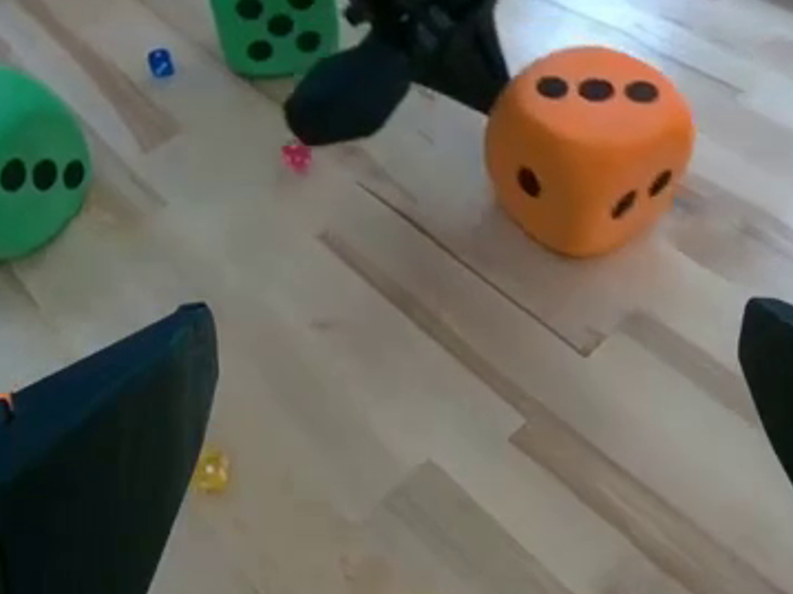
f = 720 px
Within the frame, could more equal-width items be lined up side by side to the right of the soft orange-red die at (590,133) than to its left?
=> no
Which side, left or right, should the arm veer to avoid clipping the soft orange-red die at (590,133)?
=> left
